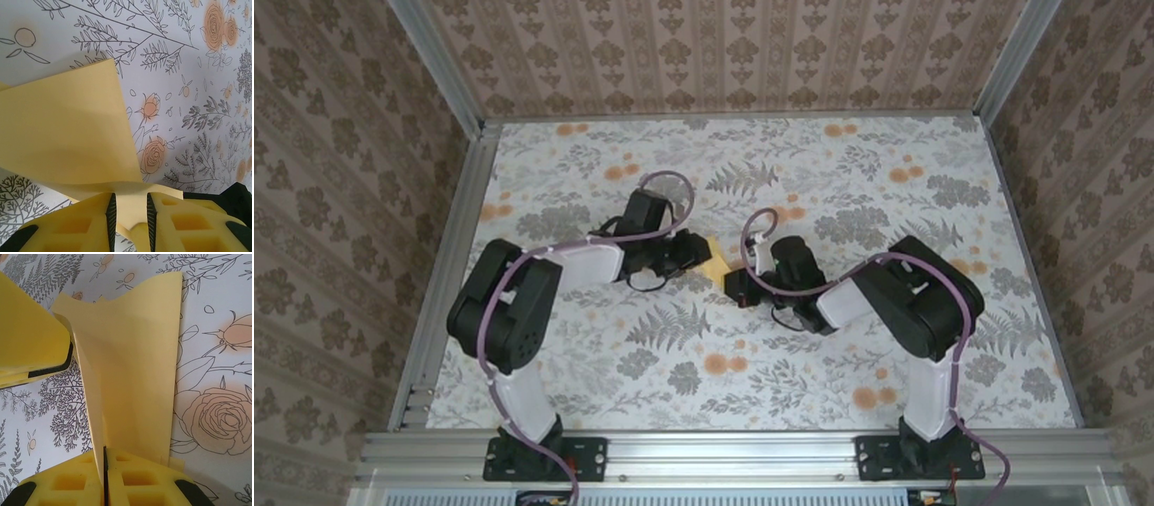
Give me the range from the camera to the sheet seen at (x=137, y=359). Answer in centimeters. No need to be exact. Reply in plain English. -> Estimated at 11 cm.
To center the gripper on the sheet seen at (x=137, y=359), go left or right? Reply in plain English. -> Should be right.
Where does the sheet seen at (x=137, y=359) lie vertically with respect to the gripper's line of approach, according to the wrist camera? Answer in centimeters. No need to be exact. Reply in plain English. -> That's 3 cm up, gripper frame.
